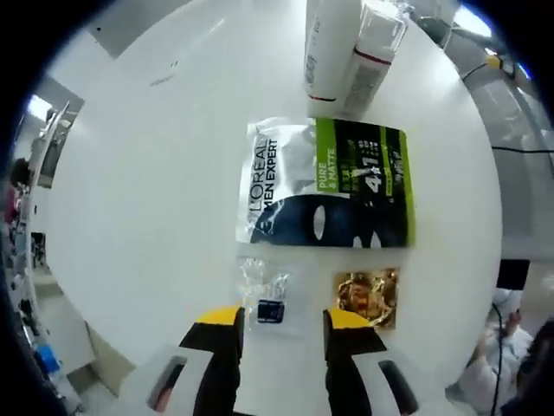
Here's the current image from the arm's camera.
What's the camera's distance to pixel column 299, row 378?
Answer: Its depth is about 14.0 cm.
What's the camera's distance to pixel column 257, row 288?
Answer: Its depth is about 14.9 cm.
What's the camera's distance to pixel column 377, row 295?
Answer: Its depth is about 14.2 cm.
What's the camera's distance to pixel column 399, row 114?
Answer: Its depth is about 15.3 cm.
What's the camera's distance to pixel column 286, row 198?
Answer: Its depth is about 14.6 cm.
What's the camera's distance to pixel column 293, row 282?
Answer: Its depth is about 14.8 cm.
